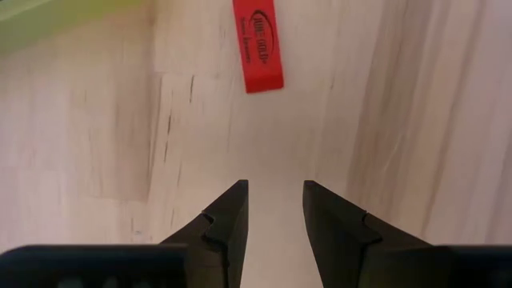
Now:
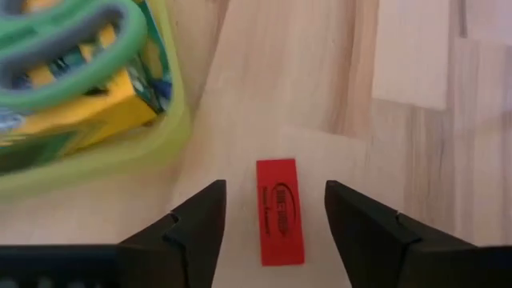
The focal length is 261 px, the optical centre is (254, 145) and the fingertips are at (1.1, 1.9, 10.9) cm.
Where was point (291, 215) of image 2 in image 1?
[270, 43]
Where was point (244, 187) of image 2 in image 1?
[222, 20]
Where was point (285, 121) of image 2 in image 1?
out of view
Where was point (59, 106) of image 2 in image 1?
out of view
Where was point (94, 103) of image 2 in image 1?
out of view
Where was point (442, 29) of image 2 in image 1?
out of view
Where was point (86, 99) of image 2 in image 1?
out of view
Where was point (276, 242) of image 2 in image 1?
[258, 70]
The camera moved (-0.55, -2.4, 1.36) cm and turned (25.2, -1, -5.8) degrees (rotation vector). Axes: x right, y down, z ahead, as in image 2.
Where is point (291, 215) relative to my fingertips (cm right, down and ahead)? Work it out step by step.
Match in image 1: (270, 43)
Lens distortion: small
Without the rotation = (270, 43) rotated by (-25.2, 1, 5.8) degrees = (277, 165)
Parallax in y = 165 - 215 = -50 px
Pixels from centre = 165 - 145 = 20 px
Depth = (focal length * move down - pixels from centre * move ahead) / parallax = (261 * (-2.4) - 20 * 1.36) / (-50) = (-626.4 - 27.2) / (-50) = -653.6 / (-50) = 13.1 cm
Right of the camera = (x - centre x) * depth / focal length = (291 - 254) * 13.1 / 261 = 1.9 cm
Down from the camera = (y - centre y) * depth / focal length = (215 - 145) * 13.1 / 261 = 3.5 cm
Offset = (right, down, depth) - fingertips = (1.9, 3.5, 13.1) - (1.1, 1.9, 10.9) = (0.8, 1.6, 2.2) cm
Between the fingers? no
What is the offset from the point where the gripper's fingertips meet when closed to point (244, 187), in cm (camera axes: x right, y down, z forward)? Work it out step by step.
Match in image 1: (222, 20)
Lens distortion: small
Without the rotation = (222, 20) rotated by (-25.2, 1, 5.8) degrees = (236, 141)
Parallax in y = 141 - 187 = -46 px
Pixels from centre = 141 - 145 = -4 px
Depth = (focal length * move down - pixels from centre * move ahead) / parallax = (261 * (-2.4) - (-4) * 1.36) / (-46) = (-626.4 - (-5.44)) / (-46) = -620.96 / (-46) = 13.5 cm
Right of the camera = (x - centre x) * depth / focal length = (244 - 254) * 13.5 / 261 = -0.5 cm
Down from the camera = (y - centre y) * depth / focal length = (187 - 145) * 13.5 / 261 = 2.2 cm
Offset = (right, down, depth) - fingertips = (-0.5, 2.2, 13.5) - (1.1, 1.9, 10.9) = (-1.6, 0.3, 2.6) cm
Between the fingers? no
